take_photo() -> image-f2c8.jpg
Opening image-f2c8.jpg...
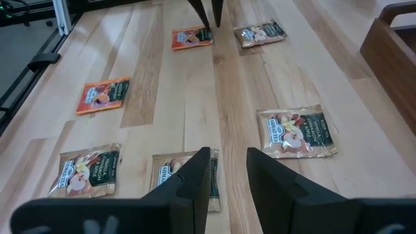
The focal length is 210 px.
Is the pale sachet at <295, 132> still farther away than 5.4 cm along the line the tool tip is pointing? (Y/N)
Y
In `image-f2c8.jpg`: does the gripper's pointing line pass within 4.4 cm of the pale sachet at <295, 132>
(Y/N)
N
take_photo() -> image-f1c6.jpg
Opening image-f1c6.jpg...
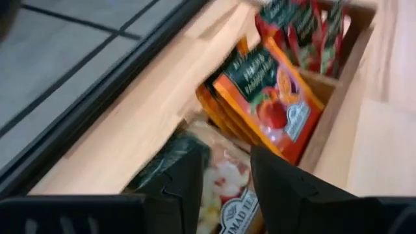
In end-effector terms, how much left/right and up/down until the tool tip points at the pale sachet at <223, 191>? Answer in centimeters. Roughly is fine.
left 0 cm and down 2 cm
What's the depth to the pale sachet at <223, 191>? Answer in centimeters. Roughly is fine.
12 cm
